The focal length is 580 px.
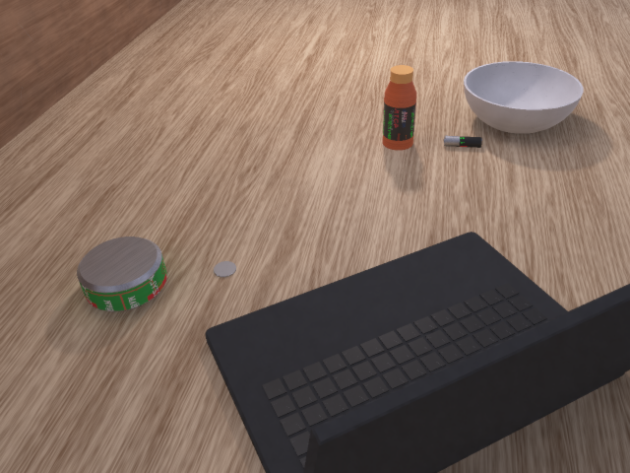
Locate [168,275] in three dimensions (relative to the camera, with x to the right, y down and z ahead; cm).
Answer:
(-15.7, 4.2, 62.0)

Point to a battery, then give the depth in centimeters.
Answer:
(463, 141), 79.4 centimeters

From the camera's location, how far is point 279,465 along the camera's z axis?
43.2 centimetres

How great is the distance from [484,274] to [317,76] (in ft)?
1.827

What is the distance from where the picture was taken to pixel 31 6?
0.886 m

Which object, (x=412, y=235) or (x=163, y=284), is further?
(x=412, y=235)

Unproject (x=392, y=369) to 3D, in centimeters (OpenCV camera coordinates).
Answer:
(6.6, 11.4, 49.7)

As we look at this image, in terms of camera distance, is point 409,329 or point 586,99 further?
point 586,99

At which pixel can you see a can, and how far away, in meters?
(122, 274), 0.572 meters

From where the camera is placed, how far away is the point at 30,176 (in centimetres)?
78.8

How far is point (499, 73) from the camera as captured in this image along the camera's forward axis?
88.5 centimetres

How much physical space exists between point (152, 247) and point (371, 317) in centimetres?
23.9

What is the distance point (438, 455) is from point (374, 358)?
0.428 ft

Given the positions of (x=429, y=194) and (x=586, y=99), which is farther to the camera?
(x=586, y=99)

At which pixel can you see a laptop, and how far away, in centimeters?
(405, 342), 52.0 centimeters

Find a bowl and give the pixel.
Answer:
[521, 94]

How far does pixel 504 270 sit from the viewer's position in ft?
1.929

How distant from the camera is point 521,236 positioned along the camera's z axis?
0.648 m

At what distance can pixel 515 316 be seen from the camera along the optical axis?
53.7cm

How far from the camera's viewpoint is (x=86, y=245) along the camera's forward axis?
26.20 inches

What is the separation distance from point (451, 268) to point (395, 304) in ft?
0.260
